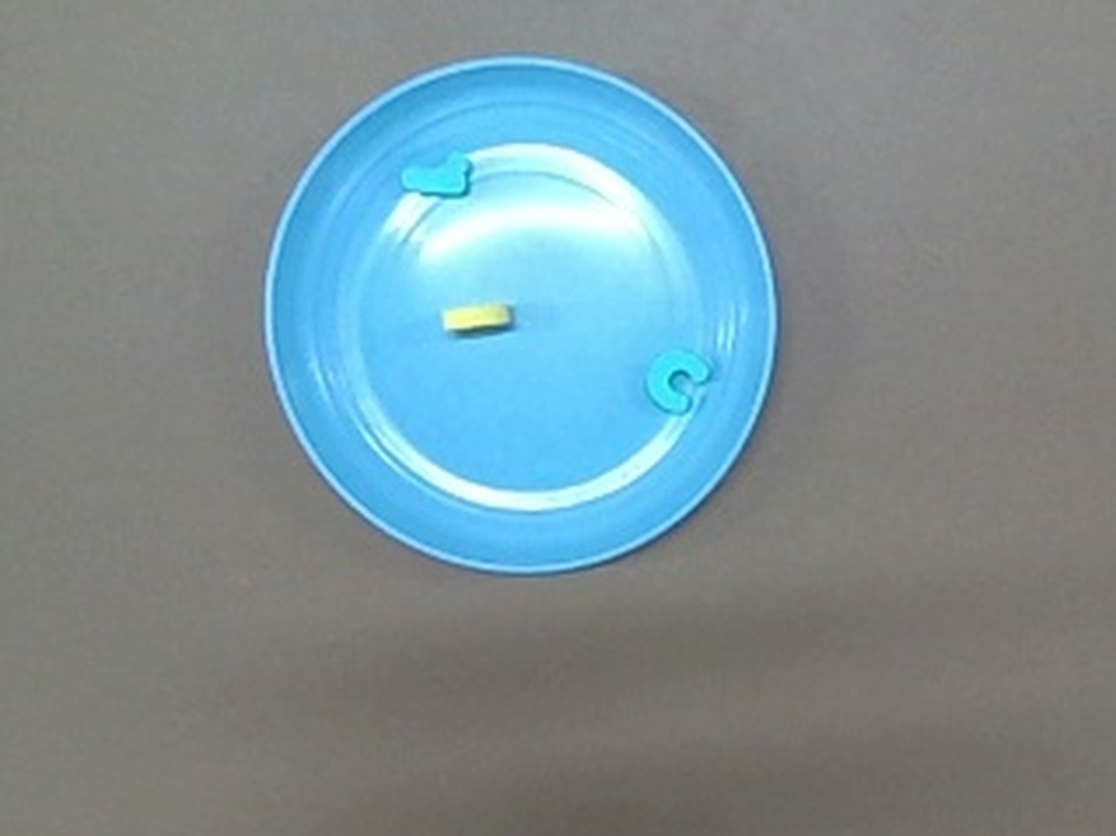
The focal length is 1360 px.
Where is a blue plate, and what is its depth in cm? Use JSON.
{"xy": [334, 397], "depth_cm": 53.5}
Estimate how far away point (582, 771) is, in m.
0.58
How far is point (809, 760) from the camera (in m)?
0.58
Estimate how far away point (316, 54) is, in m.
0.53
